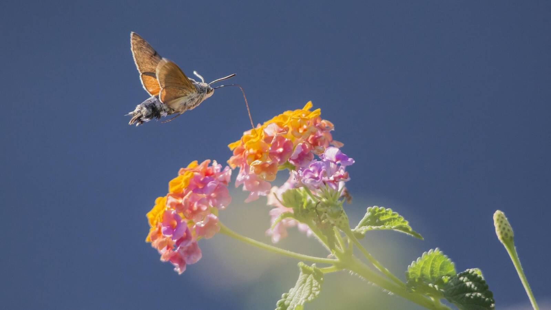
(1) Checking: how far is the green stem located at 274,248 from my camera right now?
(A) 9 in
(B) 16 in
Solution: A
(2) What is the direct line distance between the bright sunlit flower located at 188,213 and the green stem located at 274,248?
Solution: 1 in.
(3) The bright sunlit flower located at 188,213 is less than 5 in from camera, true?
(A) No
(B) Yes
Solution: A
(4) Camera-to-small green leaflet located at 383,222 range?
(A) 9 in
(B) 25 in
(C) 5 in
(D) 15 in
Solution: A
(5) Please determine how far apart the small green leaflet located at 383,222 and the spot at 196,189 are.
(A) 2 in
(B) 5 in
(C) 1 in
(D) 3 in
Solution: A
